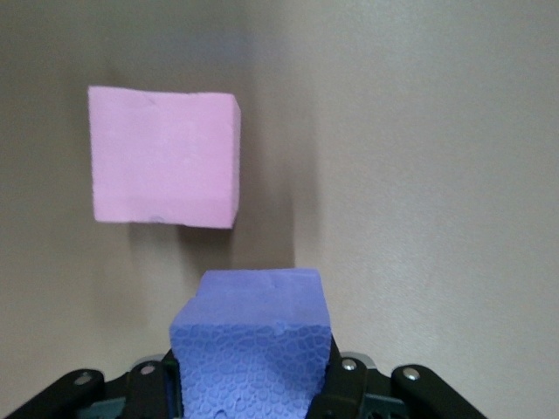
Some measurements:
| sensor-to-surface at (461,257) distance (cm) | 20.8 |
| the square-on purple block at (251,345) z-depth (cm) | 11.1 |
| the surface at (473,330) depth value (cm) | 21.6 |
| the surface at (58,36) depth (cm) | 20.4 |
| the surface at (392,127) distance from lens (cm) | 19.8 |
